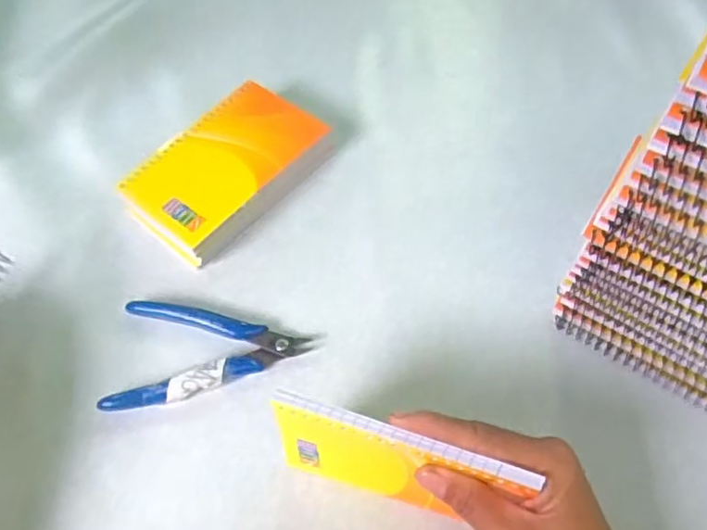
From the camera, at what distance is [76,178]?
0.483m

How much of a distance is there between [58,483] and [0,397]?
68mm

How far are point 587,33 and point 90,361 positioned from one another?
1.479 feet

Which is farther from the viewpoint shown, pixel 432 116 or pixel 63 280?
pixel 432 116

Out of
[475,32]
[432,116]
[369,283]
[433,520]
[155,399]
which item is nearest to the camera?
[433,520]

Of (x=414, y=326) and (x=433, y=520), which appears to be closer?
(x=433, y=520)

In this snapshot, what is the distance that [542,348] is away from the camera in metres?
0.379

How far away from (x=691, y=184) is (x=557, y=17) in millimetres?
339

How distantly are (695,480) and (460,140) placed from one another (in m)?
0.281

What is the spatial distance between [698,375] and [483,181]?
19.6 centimetres

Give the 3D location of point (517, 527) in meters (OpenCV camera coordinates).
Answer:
(0.074, 0.119, 0.275)

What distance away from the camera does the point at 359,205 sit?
0.446 metres

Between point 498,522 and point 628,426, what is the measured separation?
0.398ft

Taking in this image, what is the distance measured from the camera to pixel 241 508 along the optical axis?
1.150 ft

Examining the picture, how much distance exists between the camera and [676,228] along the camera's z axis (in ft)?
0.878

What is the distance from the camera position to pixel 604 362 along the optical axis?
1.211 ft

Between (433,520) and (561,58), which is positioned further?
(561,58)

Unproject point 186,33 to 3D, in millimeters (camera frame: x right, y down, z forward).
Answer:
(-146, -203, 551)

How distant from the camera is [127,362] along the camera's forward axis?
392 mm

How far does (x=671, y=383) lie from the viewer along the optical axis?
356 millimetres

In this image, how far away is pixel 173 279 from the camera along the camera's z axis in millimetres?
422

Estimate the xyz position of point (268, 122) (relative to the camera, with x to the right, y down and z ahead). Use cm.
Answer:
(-6.1, -10.2, 44.6)

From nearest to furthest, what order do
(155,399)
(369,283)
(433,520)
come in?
(433,520), (155,399), (369,283)
